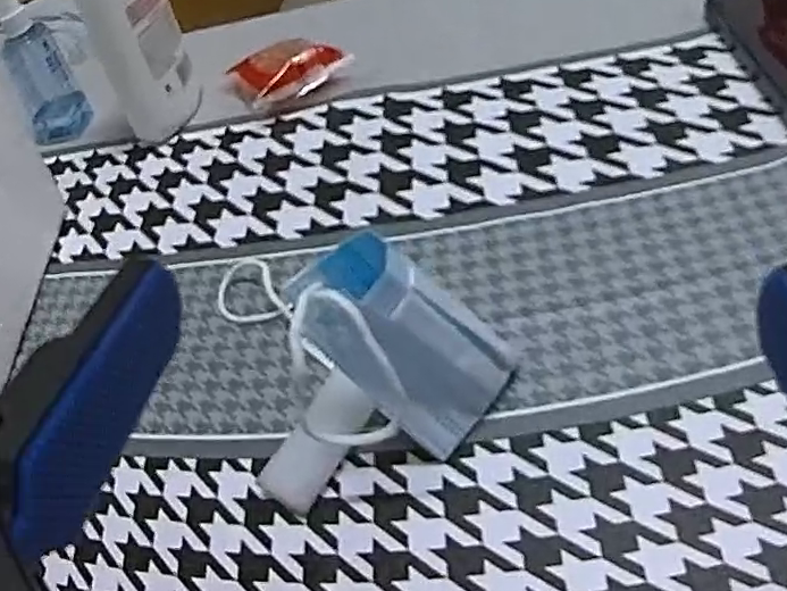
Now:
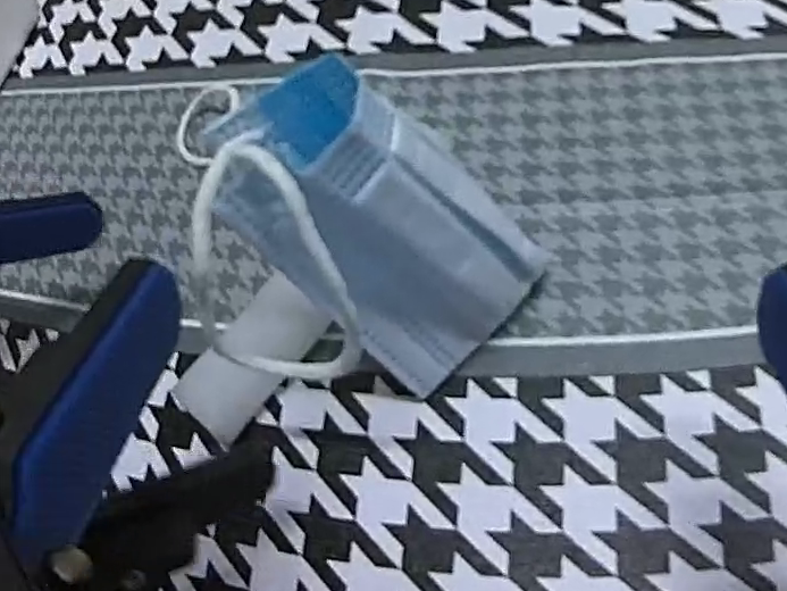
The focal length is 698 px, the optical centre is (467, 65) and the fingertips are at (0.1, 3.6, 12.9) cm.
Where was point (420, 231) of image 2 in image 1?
[435, 338]
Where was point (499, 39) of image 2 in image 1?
[460, 204]
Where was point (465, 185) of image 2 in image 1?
[458, 308]
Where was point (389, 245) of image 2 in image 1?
[416, 348]
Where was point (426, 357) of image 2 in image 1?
[443, 430]
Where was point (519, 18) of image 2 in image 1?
[474, 187]
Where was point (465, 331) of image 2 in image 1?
[468, 409]
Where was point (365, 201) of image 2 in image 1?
[398, 318]
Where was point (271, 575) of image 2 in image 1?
out of view
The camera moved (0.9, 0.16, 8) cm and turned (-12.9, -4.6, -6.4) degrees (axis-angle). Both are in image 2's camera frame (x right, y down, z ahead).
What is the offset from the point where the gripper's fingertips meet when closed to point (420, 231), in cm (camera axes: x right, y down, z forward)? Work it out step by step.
In image 1: (435, 338)
Lens distortion: too large to triangulate
Depth ≈ 13.6 cm
Right of the camera = (x - centre x) × depth / focal length = (420 - 467) × 13.6 / 698 = -0.9 cm
Down from the camera = (y - centre y) × depth / focal length = (231 - 65) × 13.6 / 698 = 3.2 cm
Offset = (right, down, depth) - fingertips = (-0.9, 3.2, 13.6) - (0.1, 3.6, 12.9) = (-1.0, -0.4, 0.7) cm
Between the fingers? maybe
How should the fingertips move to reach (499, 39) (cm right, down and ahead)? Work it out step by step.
In image 1: (460, 204)
Lens distortion: too large to triangulate
Depth ≈ 26.1 cm
Right of the camera = (x - centre x) × depth / focal length = (499 - 467) × 26.1 / 698 = 1.2 cm
Down from the camera = (y - centre y) × depth / focal length = (39 - 65) × 26.1 / 698 = -1.0 cm
Offset = (right, down, depth) - fingertips = (1.2, -1.0, 26.1) - (0.1, 3.6, 12.9) = (1.1, -4.6, 13.2) cm
Between the fingers? no
